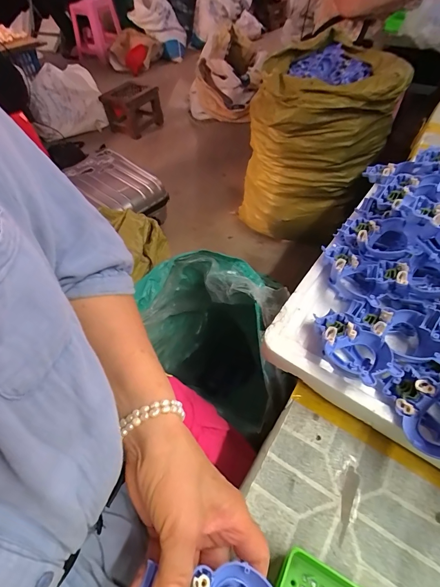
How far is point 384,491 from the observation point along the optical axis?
29.4cm

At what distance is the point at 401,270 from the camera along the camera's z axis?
1.152ft

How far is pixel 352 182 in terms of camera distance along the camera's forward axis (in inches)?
43.21

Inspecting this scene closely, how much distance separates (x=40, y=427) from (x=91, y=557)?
0.150 meters

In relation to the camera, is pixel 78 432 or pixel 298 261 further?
pixel 298 261

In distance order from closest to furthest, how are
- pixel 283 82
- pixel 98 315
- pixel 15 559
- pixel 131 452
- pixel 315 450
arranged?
pixel 15 559, pixel 131 452, pixel 98 315, pixel 315 450, pixel 283 82

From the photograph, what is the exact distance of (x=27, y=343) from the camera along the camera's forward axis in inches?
7.03

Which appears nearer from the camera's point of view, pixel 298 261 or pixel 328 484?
pixel 328 484

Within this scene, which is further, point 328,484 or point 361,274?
point 361,274

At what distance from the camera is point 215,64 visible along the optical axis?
213.6 centimetres

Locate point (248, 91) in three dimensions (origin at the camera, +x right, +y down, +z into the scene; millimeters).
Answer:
(189, -1326, 2103)

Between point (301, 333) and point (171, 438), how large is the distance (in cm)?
19.4

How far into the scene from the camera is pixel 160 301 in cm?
60.2

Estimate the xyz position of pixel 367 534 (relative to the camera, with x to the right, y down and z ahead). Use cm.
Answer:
(12.7, 20.8, 27.6)

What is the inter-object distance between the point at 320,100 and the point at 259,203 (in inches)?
17.68

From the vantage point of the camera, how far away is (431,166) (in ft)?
1.474

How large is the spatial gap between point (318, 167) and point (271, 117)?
8.90 inches

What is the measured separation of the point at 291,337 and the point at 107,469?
22.0 cm

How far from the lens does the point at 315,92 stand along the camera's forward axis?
926 millimetres

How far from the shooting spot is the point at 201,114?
2419 mm

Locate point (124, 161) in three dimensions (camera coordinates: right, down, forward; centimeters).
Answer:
(-44.5, -61.5, 149.9)

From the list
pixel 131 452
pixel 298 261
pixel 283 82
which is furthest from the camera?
pixel 298 261

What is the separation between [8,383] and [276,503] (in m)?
0.249
